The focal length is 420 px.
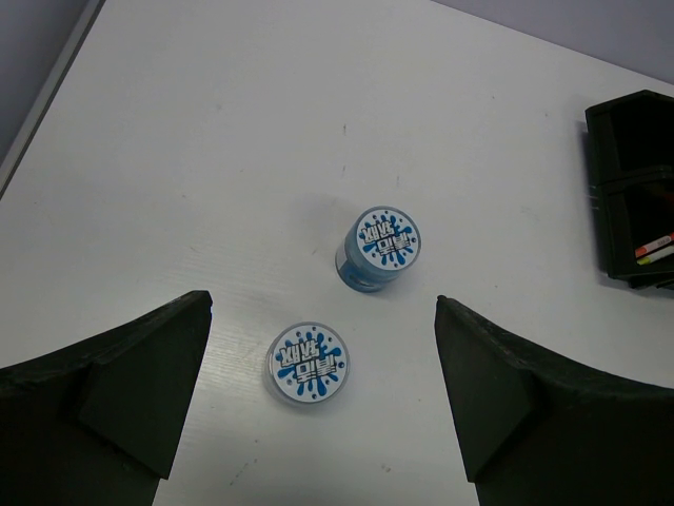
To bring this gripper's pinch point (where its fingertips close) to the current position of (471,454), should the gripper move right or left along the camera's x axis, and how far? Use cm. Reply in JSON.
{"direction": "right", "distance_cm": 4.1}

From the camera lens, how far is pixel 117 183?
1.306 feet

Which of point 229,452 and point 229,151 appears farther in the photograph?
point 229,151

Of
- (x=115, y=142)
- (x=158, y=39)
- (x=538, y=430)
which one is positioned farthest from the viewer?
(x=158, y=39)

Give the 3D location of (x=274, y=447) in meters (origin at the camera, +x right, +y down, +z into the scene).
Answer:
(-0.054, 0.163, 0.352)

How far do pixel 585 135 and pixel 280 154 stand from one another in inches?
16.87

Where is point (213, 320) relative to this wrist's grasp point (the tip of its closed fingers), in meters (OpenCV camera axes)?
(-0.106, 0.041, 0.226)

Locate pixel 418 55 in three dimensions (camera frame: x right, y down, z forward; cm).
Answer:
(10.9, -26.8, 54.8)

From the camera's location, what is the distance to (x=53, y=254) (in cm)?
36.3

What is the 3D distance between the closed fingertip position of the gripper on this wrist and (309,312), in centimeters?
25.2

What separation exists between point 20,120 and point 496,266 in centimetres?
53.1

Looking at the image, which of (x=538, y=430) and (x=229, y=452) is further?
(x=229, y=452)

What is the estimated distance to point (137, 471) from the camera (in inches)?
3.86

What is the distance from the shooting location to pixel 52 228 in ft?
1.216

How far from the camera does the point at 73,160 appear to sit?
1.298 feet

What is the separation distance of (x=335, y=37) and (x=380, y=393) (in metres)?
0.433

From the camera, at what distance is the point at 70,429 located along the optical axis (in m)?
0.073

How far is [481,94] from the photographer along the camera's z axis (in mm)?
551

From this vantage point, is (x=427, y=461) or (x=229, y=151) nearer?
(x=427, y=461)

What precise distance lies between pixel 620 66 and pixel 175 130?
0.673m

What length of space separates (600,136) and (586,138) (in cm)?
4.3

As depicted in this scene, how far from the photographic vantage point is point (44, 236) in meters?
0.367

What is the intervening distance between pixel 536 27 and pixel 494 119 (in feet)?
0.660

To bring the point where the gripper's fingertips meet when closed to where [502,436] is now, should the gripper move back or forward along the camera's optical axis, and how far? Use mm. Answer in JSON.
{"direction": "back", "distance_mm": 63}

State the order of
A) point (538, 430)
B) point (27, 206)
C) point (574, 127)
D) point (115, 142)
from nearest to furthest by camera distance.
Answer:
1. point (538, 430)
2. point (27, 206)
3. point (115, 142)
4. point (574, 127)

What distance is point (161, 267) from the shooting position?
1.250ft

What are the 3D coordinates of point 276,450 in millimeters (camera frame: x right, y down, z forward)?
(-52, 165, 352)
